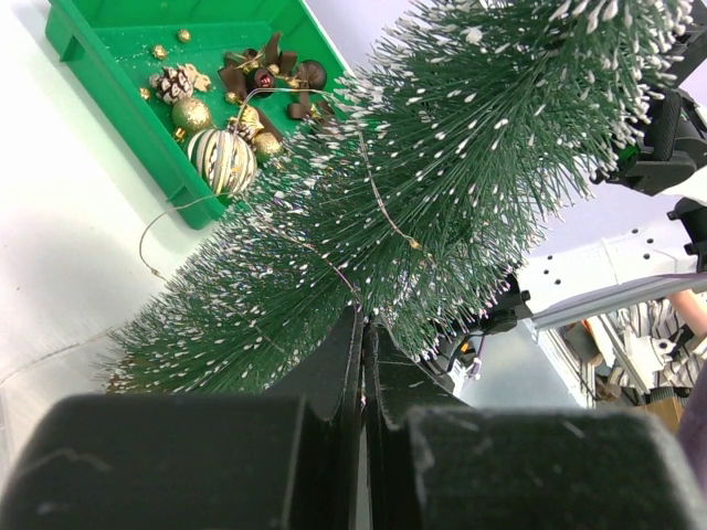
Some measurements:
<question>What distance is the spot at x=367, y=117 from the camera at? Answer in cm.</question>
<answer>17.2cm</answer>
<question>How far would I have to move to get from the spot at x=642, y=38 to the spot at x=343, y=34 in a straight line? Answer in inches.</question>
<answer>30.6in</answer>
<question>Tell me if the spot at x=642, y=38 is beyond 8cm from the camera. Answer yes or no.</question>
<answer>yes</answer>
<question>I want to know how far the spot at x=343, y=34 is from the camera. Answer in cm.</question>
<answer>80.5cm</answer>
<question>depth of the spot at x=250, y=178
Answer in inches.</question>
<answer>16.2in</answer>
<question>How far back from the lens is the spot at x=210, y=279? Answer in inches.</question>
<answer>9.2in</answer>
